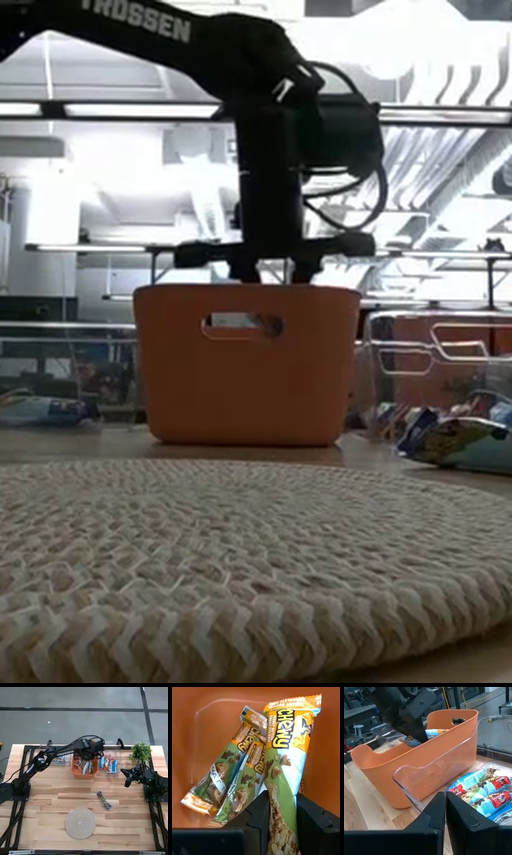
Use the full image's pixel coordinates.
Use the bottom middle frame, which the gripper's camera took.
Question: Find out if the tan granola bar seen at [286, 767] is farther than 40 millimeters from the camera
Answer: yes

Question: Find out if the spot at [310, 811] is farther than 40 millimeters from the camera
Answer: yes

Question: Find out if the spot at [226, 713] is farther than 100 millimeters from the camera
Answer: yes

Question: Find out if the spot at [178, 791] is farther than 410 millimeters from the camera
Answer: no

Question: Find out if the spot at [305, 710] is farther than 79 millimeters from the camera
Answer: yes

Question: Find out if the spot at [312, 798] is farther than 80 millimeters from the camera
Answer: yes

